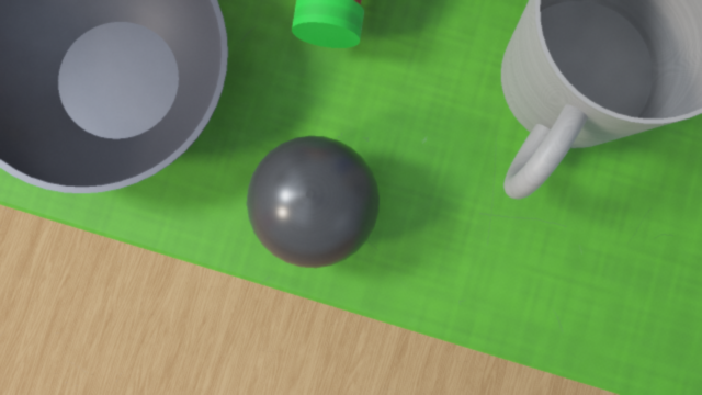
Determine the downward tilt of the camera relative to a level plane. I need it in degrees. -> 84 degrees
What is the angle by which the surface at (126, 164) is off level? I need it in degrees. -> 50 degrees
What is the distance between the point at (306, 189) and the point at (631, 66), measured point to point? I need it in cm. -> 17 cm
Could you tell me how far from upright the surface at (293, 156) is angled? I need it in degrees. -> 51 degrees
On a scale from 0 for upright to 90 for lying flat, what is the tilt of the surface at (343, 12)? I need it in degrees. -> 61 degrees
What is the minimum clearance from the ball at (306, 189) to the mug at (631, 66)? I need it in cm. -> 5 cm
